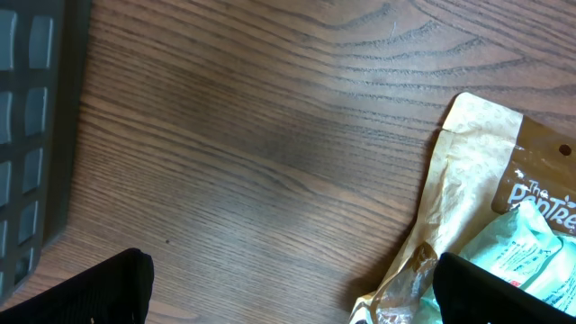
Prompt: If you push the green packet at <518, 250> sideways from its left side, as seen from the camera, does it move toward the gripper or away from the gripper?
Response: away from the gripper

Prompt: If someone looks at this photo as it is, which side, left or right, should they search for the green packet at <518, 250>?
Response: right

